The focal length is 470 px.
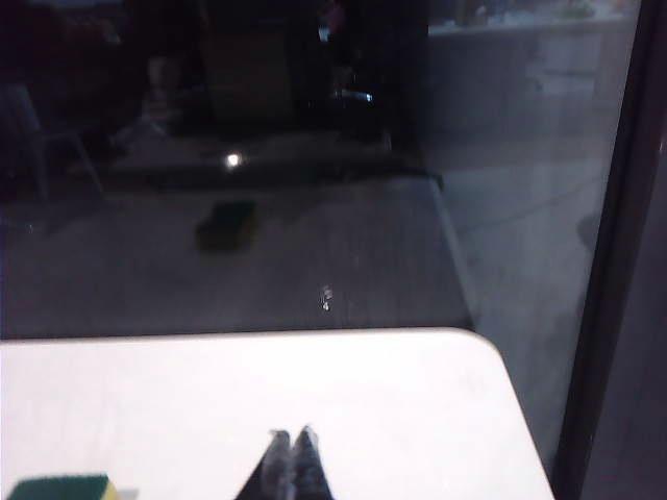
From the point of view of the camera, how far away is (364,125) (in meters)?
0.419

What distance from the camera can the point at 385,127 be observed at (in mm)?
420

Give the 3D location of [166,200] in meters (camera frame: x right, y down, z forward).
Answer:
(-0.165, -0.046, 0.453)

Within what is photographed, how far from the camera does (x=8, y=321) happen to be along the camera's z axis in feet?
1.736

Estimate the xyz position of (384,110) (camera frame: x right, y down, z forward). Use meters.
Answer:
(0.039, -0.120, 0.414)

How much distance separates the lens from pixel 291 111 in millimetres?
413

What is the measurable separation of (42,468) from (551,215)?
0.503 metres

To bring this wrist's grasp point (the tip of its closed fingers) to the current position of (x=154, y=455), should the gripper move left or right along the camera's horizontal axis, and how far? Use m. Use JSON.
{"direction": "left", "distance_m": 0.142}

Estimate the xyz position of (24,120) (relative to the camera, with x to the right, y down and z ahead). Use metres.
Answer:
(-0.277, -0.113, 0.419)

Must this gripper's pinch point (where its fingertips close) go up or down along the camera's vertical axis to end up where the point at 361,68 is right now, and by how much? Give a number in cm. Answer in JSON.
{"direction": "up", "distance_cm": 18.8}

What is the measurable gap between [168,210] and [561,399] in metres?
0.497

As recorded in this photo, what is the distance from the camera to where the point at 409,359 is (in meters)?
0.469

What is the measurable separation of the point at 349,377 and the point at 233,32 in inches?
12.57

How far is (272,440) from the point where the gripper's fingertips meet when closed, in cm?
32.5

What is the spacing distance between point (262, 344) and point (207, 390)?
7.7 centimetres

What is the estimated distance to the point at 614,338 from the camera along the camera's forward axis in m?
0.474

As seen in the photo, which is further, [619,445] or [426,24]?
[619,445]

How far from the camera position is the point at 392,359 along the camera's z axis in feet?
1.544

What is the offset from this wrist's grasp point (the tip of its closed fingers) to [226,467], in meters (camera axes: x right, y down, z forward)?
(-0.080, 0.136, 0.280)

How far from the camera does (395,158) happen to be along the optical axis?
1.423 ft

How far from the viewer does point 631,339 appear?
468 millimetres

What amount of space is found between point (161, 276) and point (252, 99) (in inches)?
8.35

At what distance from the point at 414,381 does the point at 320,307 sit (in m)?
0.129
